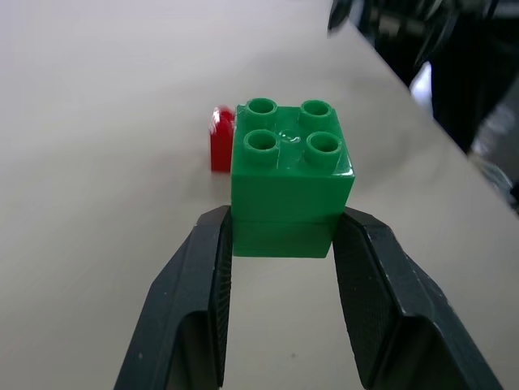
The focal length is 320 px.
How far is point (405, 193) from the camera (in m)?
0.235
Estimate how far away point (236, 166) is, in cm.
8.9
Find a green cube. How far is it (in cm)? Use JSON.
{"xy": [293, 175], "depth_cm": 8.7}
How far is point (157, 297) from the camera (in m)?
0.063
